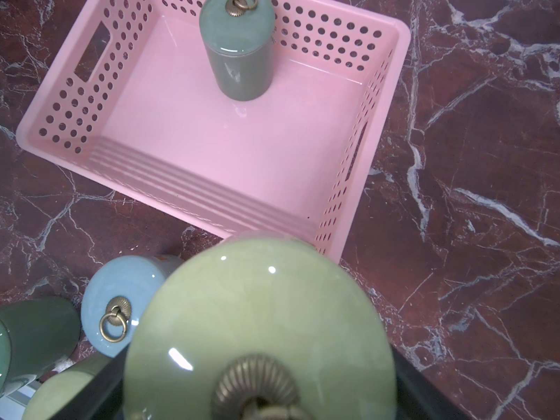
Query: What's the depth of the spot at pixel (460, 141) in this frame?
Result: About 32.6 cm
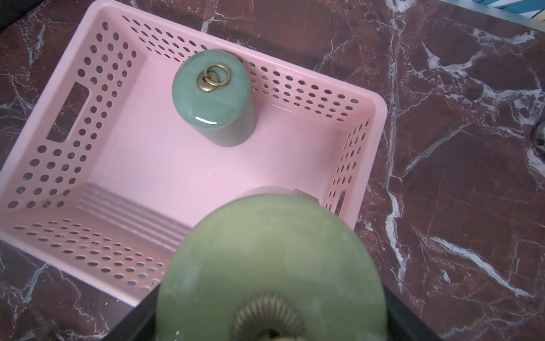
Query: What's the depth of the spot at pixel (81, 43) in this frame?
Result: About 21.3 cm
